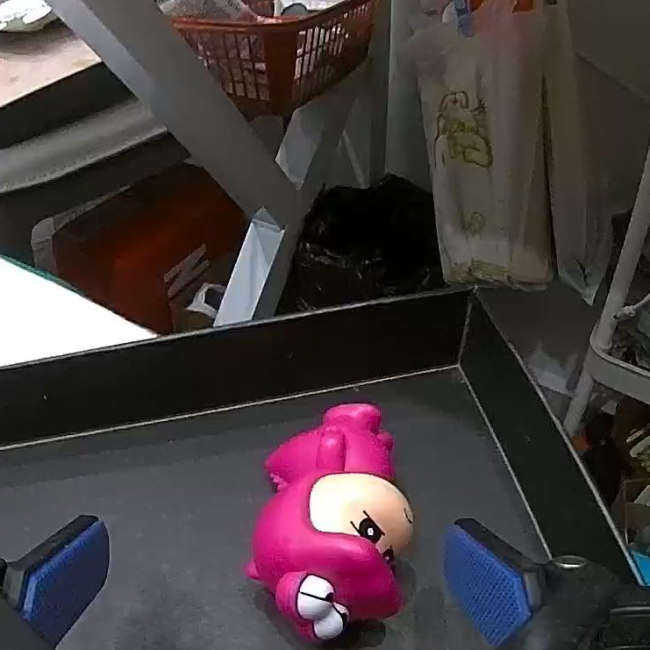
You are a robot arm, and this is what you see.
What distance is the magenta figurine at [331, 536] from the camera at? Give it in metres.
0.136 m

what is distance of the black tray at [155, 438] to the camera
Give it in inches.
8.0 in

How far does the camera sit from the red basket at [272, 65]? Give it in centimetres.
42.3 cm

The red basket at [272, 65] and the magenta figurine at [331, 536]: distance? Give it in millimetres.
378 mm

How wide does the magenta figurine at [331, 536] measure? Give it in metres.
0.035 m

